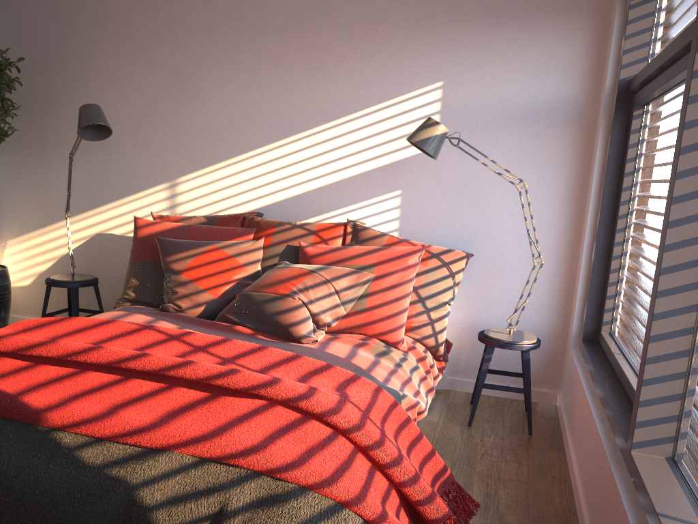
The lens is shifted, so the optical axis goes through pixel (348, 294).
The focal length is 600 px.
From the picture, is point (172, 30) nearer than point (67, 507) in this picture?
No

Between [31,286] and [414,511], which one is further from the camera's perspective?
[31,286]

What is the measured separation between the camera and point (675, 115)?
2.37 metres

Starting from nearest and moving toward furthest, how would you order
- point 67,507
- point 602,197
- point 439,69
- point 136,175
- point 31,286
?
point 67,507, point 602,197, point 439,69, point 136,175, point 31,286

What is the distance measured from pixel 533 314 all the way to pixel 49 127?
356 cm

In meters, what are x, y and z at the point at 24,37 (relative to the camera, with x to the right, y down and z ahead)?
(-2.27, -1.80, 4.22)

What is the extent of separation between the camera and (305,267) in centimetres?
308

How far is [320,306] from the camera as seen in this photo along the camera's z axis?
2.93 meters

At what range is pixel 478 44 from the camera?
3458 mm

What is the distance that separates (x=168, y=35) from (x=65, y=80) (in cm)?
86

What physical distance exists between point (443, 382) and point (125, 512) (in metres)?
2.32

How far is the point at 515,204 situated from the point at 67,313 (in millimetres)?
3315

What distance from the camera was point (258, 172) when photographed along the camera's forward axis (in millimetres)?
3938

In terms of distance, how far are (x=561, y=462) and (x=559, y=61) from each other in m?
2.16

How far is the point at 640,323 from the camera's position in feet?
8.41

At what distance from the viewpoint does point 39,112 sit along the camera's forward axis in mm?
4293

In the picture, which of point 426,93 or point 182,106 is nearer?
point 426,93

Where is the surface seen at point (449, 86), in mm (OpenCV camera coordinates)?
(589, -1220, 3539)

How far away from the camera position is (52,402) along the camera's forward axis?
77.4 inches

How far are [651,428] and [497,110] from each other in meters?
2.17

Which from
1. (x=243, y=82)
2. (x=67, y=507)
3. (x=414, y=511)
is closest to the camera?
(x=67, y=507)

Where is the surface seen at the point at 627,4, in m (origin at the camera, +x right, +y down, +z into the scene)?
(1.41, -1.48, 3.07)

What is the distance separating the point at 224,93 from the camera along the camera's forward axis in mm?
3909
